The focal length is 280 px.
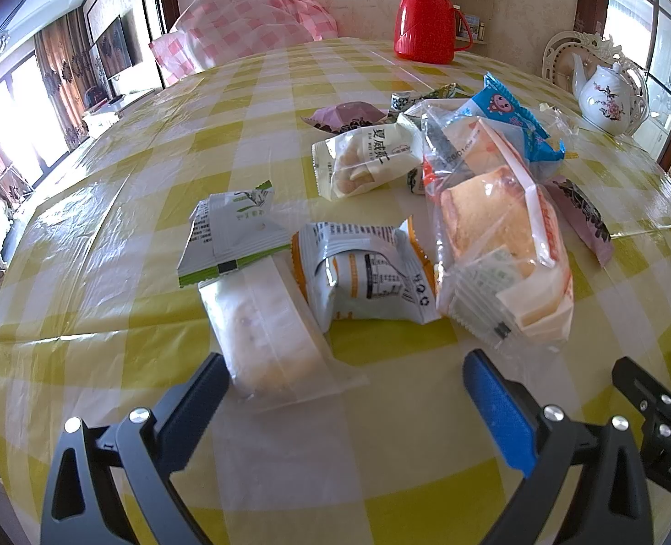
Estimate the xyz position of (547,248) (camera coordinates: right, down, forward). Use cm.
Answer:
(6.2, -0.7, 6.5)

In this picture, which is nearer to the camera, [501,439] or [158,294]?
[501,439]

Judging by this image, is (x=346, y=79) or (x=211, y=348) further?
(x=346, y=79)

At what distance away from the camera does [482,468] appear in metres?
0.08

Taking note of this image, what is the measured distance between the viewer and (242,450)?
9.2cm

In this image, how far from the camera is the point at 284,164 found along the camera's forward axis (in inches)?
8.10

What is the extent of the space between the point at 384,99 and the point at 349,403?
1.070ft

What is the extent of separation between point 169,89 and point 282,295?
0.67 meters

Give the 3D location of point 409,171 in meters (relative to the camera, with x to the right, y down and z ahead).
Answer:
(0.046, -0.064, 0.165)

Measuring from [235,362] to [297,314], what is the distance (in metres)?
0.03

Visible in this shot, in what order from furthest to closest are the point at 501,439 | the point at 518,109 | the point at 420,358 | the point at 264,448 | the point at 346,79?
the point at 346,79 > the point at 518,109 > the point at 420,358 > the point at 264,448 > the point at 501,439

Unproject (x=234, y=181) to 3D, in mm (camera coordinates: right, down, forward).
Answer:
(-77, -69, 197)

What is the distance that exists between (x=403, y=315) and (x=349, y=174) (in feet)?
0.32

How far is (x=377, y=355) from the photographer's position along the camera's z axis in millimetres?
116

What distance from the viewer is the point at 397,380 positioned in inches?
4.27

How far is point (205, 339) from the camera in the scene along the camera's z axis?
0.12 meters

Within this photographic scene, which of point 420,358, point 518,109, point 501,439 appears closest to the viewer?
point 501,439

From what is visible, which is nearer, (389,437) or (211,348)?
(389,437)

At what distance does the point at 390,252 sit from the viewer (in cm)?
11.9

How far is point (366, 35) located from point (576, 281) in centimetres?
131.1

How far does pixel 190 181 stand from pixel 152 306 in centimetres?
11.9

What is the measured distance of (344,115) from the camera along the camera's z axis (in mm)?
211

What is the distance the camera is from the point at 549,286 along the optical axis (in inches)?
2.62
